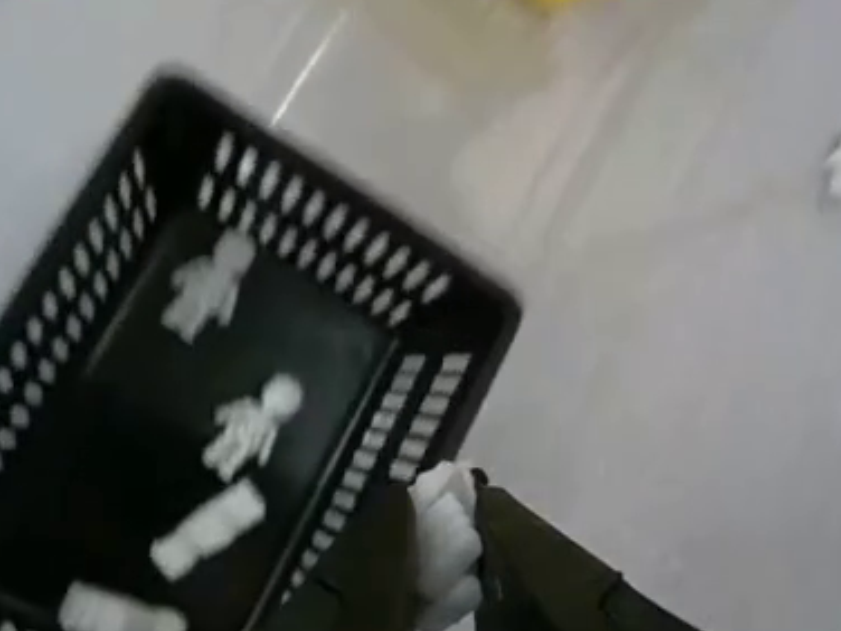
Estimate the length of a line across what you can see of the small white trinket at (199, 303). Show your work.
Physical span ≈ 3.5 cm
Edge pixels: (185, 342), (225, 233)
Apparent span = √((225 − 185)² + (342 − 233)²) = 116 px
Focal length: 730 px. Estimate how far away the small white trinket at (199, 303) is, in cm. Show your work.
Depth = focal length × physical span ÷ apparent span = 730 × 3.5 ÷ 116 = 22.0 cm
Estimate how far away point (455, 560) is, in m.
0.103
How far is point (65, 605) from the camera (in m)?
0.198
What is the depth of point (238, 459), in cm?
21.9
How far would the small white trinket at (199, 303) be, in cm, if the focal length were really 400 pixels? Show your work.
Depth = focal length × physical span ÷ apparent span = 400 × 3.5 ÷ 116 = 12.1 cm
